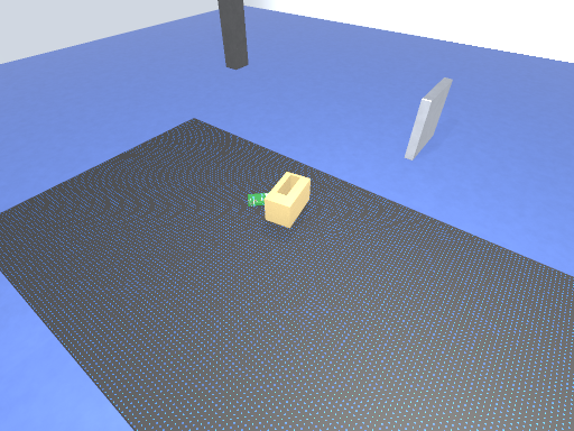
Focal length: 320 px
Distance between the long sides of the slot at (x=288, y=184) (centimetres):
3 centimetres
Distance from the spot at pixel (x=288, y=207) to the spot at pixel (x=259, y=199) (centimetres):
14 centimetres
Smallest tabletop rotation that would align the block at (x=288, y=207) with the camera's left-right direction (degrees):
64 deg
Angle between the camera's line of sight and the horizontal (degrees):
44 deg
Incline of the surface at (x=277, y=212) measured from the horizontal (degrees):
90 deg
